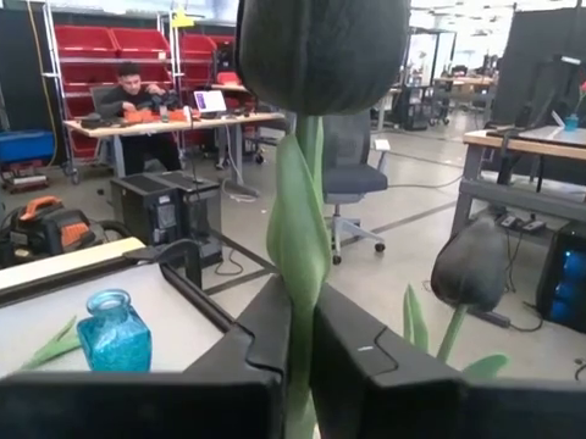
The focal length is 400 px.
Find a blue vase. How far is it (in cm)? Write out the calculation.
Location: (115, 334)
Opposite edges: (77, 331), (149, 331)
Apparent size = 149 - 77 = 72 px
Real size ≈ 8.0 cm
Distance from the camera = focal length * real size / apparent size = 400 * 8.0 / 72 = 44.4 cm
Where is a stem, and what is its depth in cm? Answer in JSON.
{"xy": [457, 318], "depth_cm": 18.9}
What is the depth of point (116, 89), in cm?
322.4
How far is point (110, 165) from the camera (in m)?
3.873
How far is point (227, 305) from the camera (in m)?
2.072
